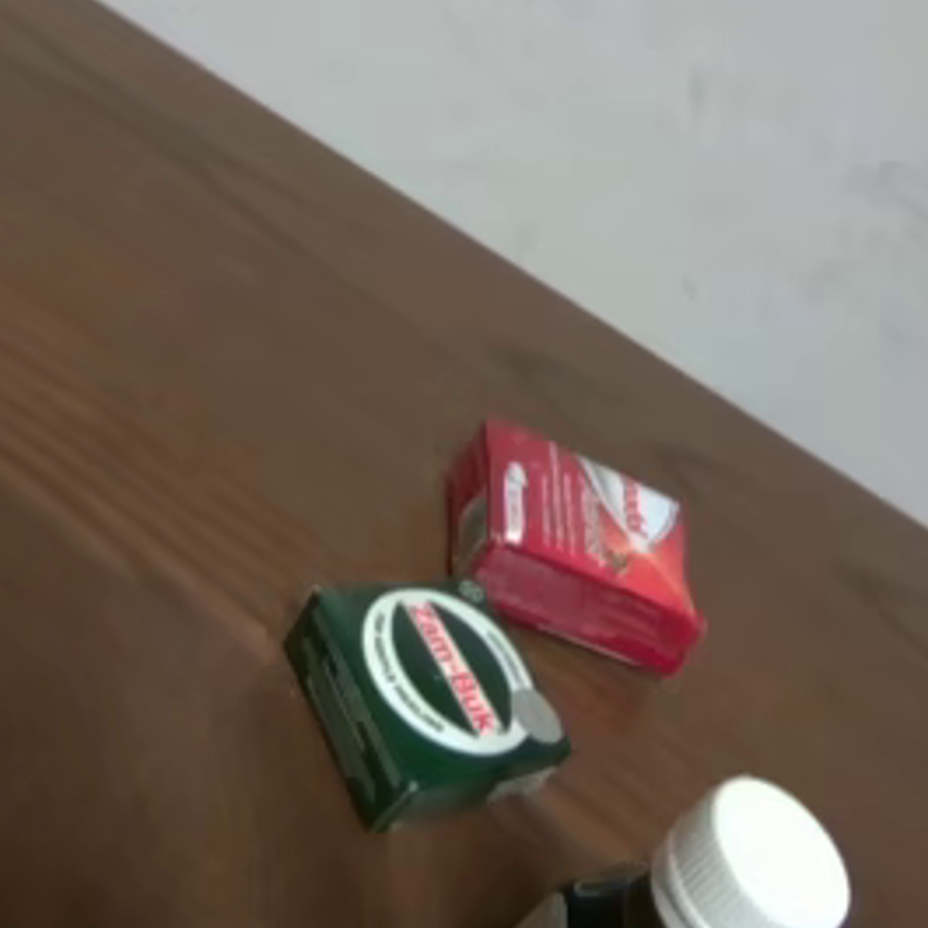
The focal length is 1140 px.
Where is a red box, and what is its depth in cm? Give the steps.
Position in the image: (565, 537)
Edge pixels: (449, 493), (691, 603)
Size in the image = sqrt((691 - 449)**2 + (603 - 493)**2) = 266 px
Physical size ~ 9.3 cm
Distance from the camera = focal length * physical size / size in the image = 1140 * 9.3 / 266 = 39.9 cm
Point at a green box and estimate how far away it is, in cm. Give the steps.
Position in the image: (442, 726)
Edge pixels: (378, 585), (474, 803)
Size in the image = sqrt((474 - 378)**2 + (803 - 585)**2) = 238 px
Physical size ~ 6.4 cm
Distance from the camera = focal length * physical size / size in the image = 1140 * 6.4 / 238 = 30.7 cm
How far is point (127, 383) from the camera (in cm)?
39.5
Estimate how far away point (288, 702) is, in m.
0.318
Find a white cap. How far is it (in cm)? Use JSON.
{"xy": [747, 873], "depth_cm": 19.2}
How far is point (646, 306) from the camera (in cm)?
62.9
